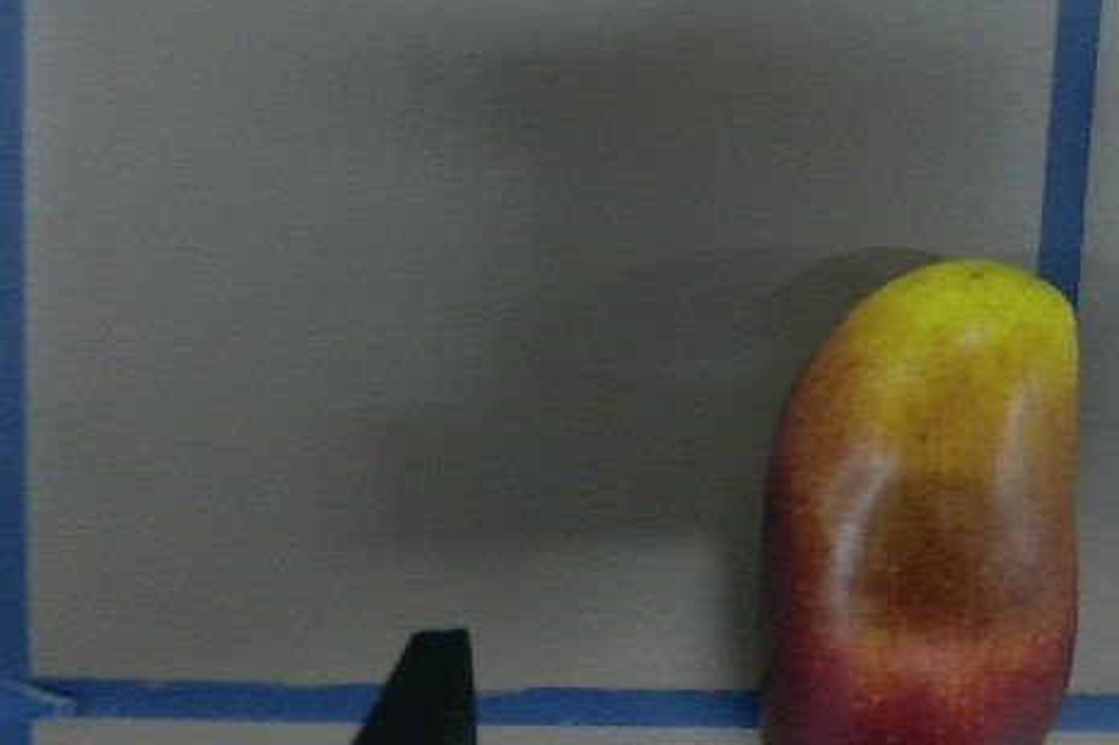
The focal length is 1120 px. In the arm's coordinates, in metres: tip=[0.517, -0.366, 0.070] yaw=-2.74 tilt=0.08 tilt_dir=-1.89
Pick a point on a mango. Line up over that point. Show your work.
Mango: at (920, 521)
Going straight down, the gripper lands at: (764, 500)
Offset right in the picture: about 0.028 m
Offset up in the picture: about 0.000 m
Picture right, in the arm's axes = (cos(yaw), sin(yaw)) = (cos(-2.74), sin(-2.74)) = (-0.920, -0.391)
Picture up, in the arm's axes = (-sin(yaw), cos(yaw)) = (0.391, -0.920)
Move = offset right * picture right + offset up * picture up = 0.028 * (-0.920, -0.391) + 0.000 * (0.391, -0.920) = (-0.026, -0.011) m
Goal = tip + move = (0.517, -0.366) + (-0.026, -0.011) = (0.491, -0.377) m
Length of the move = sqrt((-0.026)^2 + (-0.011)^2) = 0.028 m
Lined up already (within 0.02 m)? 0.028 >= 0.02, so no
